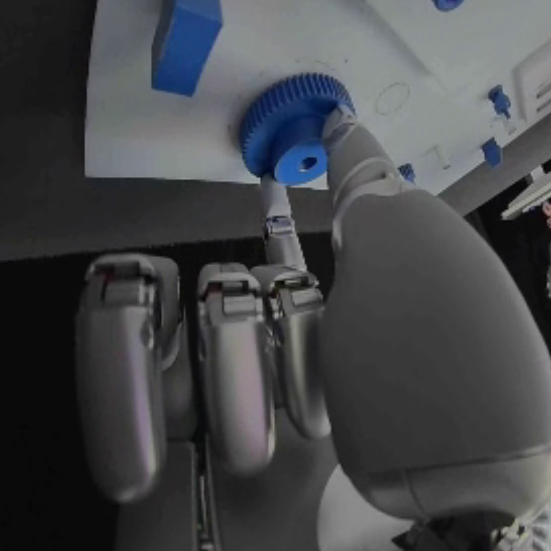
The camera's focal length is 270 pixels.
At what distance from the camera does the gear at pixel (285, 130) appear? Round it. about 5 inches
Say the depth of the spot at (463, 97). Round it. about 6 inches
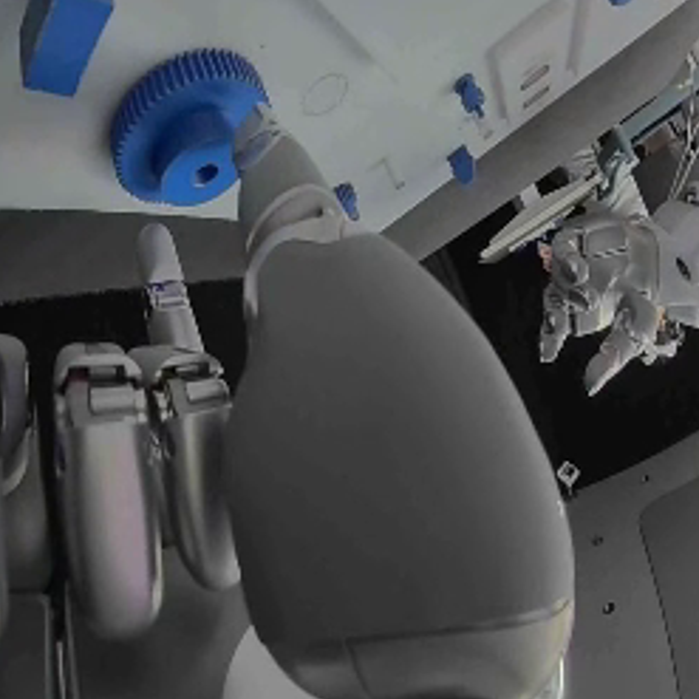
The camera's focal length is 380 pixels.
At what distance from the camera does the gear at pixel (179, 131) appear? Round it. about 4 inches
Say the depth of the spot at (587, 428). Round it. about 101 inches
